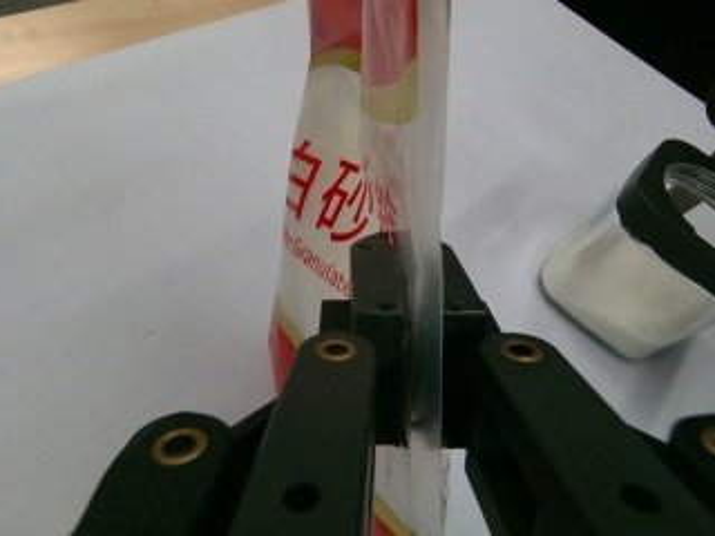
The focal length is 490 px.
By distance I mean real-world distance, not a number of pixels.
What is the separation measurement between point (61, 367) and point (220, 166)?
0.414ft

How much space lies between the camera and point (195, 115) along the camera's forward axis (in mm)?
274

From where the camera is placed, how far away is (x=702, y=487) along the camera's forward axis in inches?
2.18

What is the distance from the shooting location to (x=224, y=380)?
0.198 meters

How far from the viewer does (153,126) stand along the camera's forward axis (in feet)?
0.856

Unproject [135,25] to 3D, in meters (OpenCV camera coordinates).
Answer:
(-0.151, -0.164, 0.324)

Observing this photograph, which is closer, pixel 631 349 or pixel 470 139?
pixel 631 349

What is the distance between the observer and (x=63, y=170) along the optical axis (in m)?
0.230

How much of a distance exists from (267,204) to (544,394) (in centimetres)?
20.8

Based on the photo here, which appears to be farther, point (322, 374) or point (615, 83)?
point (615, 83)

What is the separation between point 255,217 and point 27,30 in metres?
0.203

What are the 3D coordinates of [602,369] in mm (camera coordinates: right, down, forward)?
(130, 54, 259)

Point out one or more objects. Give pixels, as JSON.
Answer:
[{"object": "bag", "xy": [349, 168]}]

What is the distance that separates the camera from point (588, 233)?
0.243 m

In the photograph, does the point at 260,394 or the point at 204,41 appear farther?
the point at 204,41

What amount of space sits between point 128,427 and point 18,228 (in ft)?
0.338

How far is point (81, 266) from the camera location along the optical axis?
20.7cm

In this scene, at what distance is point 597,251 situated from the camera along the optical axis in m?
0.236
